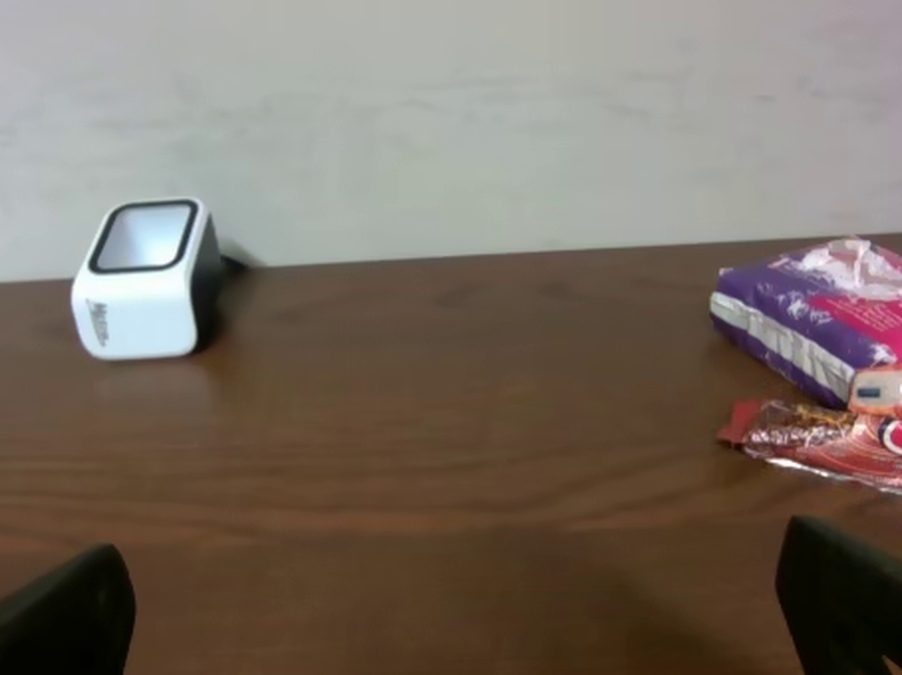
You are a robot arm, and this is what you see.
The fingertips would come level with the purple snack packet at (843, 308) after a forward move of 28.6 cm.
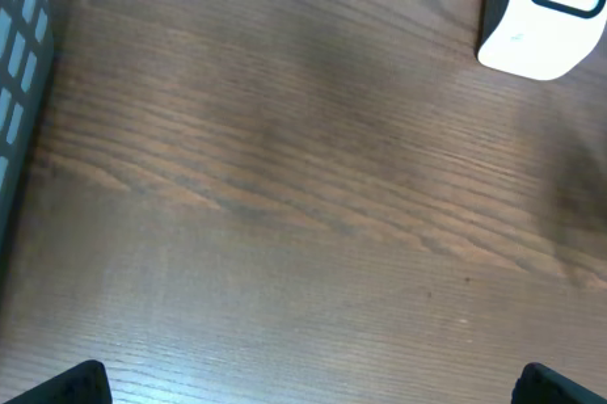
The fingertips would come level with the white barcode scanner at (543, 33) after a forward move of 32.6 cm.
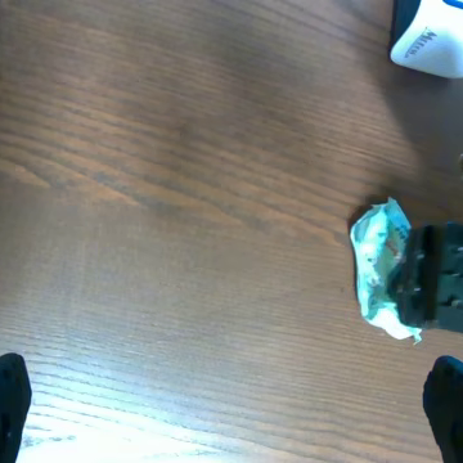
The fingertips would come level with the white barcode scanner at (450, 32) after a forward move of 32.6 cm.
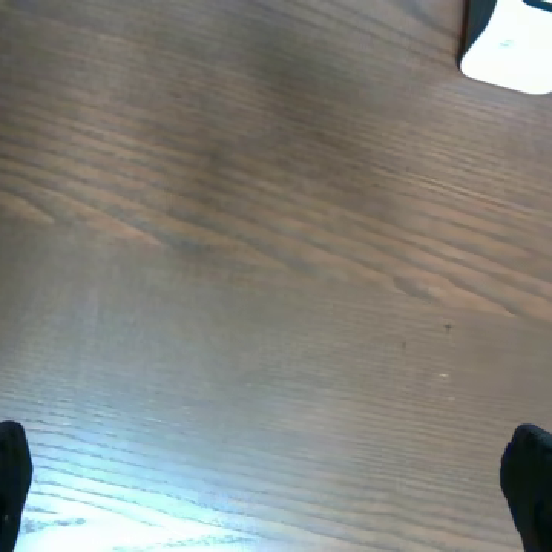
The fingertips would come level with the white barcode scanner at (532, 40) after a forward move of 32.7 cm.
